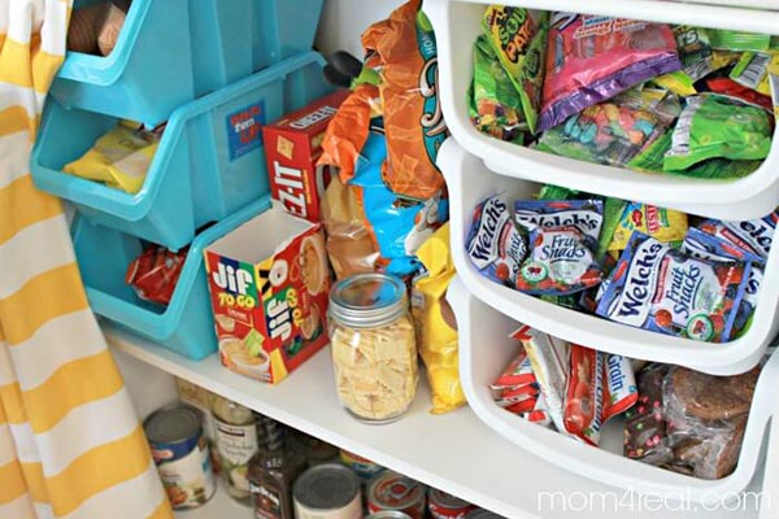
> the depth at the plastic container at (182, 156)? (Unit: meters) A rough figure will do.
Roughly 1.4 meters.
